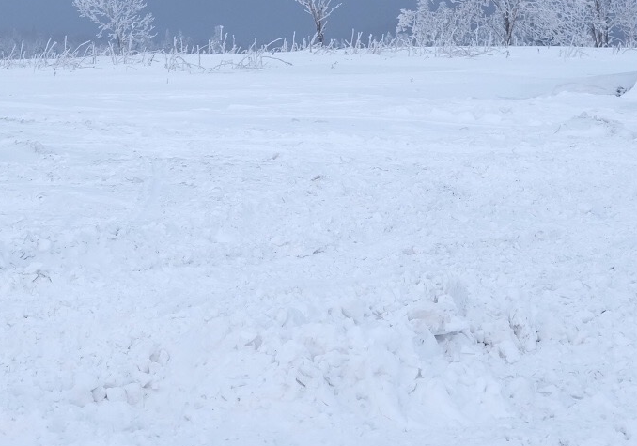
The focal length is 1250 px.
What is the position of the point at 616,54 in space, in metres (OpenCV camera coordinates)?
(7.60, -4.31, 32.35)

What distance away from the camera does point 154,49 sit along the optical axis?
3673 cm

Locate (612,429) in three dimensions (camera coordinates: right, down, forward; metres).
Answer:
(1.17, 0.83, 5.13)

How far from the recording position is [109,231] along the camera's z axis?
30.4 ft

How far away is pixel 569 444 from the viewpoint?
16.5 ft

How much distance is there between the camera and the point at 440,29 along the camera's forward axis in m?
50.4

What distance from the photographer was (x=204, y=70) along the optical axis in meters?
25.8

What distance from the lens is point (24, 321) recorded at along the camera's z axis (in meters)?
6.81

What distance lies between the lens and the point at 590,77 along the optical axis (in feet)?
79.9

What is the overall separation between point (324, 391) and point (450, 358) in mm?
758

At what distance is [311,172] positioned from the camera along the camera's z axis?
476 inches

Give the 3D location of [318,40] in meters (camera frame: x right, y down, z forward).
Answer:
(0.01, -6.02, 41.08)

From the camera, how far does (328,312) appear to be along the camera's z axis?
6.51 meters
